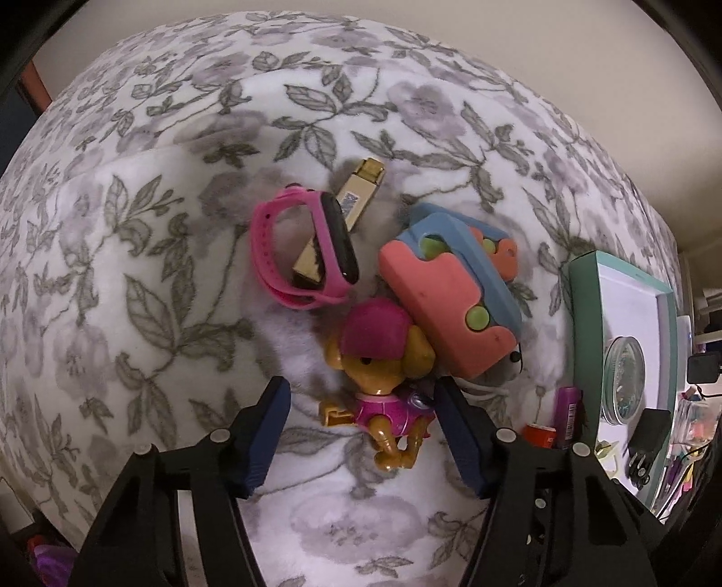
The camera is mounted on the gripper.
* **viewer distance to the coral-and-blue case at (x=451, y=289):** 111mm
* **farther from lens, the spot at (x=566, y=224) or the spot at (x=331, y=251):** The spot at (x=566, y=224)
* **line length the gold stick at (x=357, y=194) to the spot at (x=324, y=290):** 57mm
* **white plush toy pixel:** No white plush toy in view
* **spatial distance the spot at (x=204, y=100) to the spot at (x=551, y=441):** 362mm
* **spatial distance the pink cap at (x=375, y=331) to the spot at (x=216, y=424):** 98mm
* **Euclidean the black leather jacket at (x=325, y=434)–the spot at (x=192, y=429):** Not in view
